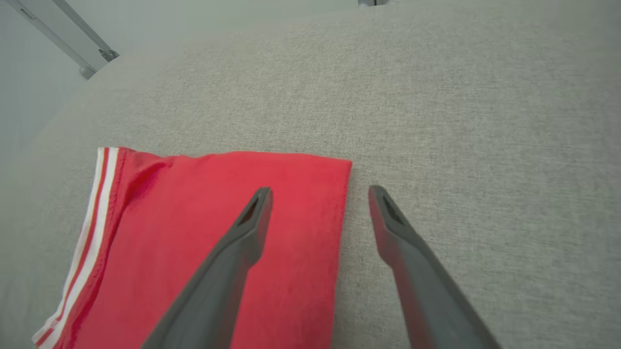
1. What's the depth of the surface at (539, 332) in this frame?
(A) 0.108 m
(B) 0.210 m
(A)
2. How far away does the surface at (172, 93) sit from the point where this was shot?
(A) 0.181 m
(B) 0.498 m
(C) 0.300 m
(C)
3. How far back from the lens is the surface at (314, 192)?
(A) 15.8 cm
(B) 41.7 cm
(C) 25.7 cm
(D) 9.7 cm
(A)
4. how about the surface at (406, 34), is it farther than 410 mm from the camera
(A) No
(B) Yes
(A)
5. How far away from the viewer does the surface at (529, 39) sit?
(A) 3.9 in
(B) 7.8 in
(B)
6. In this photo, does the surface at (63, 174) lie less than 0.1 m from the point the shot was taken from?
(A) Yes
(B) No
(B)
